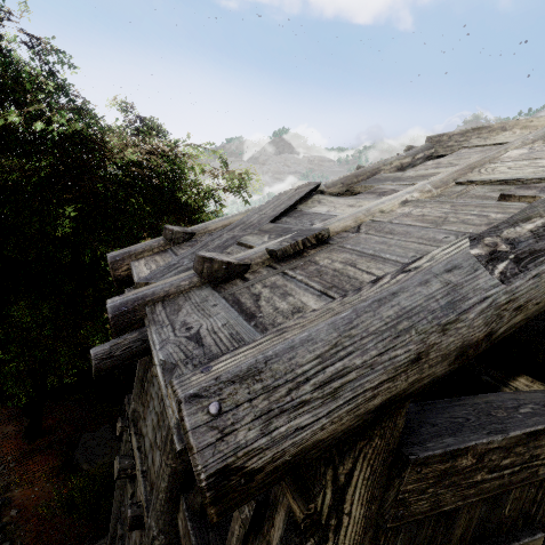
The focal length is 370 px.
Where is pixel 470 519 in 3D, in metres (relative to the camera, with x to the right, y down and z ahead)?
(1.24, 1.55, 2.21)

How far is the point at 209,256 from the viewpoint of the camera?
3.42m

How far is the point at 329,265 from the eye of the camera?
304 cm

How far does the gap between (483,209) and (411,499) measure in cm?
246

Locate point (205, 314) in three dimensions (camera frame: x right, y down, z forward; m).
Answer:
(-0.50, 0.32, 2.72)

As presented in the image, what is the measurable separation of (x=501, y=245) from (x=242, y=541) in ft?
8.14

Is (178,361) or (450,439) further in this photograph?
(178,361)

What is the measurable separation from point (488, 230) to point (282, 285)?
151 cm

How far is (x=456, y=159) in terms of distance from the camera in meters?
5.29

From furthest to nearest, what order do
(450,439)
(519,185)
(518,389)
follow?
(519,185) → (518,389) → (450,439)

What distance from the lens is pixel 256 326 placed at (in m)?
2.44

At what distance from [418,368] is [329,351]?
1.26ft

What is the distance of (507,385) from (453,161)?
3343mm

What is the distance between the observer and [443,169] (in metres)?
4.93

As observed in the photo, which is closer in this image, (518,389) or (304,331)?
(304,331)

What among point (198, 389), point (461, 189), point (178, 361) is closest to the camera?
point (198, 389)

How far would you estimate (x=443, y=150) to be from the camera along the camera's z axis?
700 cm

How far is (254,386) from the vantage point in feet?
4.45

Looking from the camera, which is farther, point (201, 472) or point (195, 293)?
point (195, 293)

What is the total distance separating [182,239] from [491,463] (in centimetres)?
476

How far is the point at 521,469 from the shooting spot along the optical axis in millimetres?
2154

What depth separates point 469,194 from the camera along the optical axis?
12.5 feet

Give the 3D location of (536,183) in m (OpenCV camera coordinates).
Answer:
(2.52, -0.85, 3.43)
